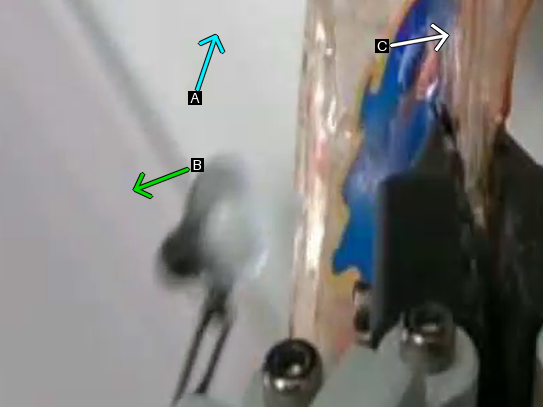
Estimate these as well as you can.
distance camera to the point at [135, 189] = 1177 mm
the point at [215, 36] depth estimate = 970 mm
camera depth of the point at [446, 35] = 145 mm
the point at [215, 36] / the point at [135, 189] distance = 296 mm
